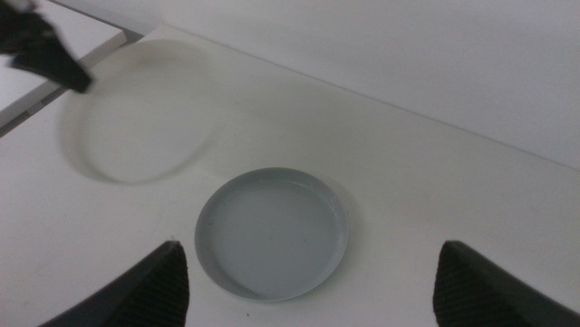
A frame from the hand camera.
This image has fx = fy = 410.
To reach the light grey bowl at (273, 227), the hand has to go left.
Measured along the approach axis, the fingertips are short of the light grey bowl by 0.359 metres.
